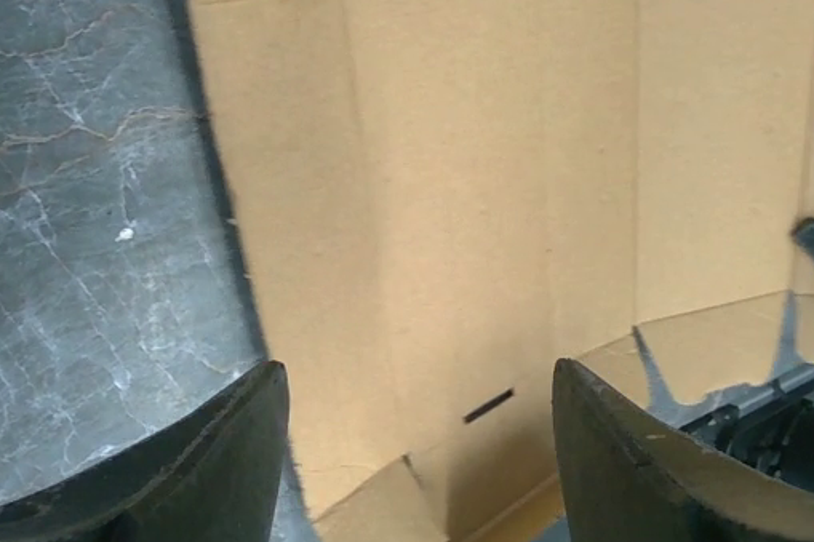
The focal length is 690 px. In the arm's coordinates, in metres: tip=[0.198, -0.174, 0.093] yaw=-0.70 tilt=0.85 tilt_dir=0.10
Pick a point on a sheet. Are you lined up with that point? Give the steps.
Sheet: pixel (490, 141)
Where the gripper would land if lowered vertically: (254, 284)
Offset right in the image ≈ 0.101 m
Offset up in the image ≈ 0.035 m
Image right, in the arm's axes = (cos(yaw), sin(yaw)) = (cos(-0.70), sin(-0.70)) = (0.765, -0.644)
Image up, in the arm's axes = (-sin(yaw), cos(yaw)) = (0.644, 0.765)
Move = offset right × image right + offset up × image up = 0.101 × (0.765, -0.644) + 0.035 × (0.644, 0.765) = (0.100, -0.038) m
Goal = tip + move = (0.198, -0.174) + (0.100, -0.038) = (0.298, -0.212) m
Distance to move = √(0.100² + (-0.038)²) = 0.107 m
Lined up (within 0.02 m)? 0.107 ≥ 0.02, so no
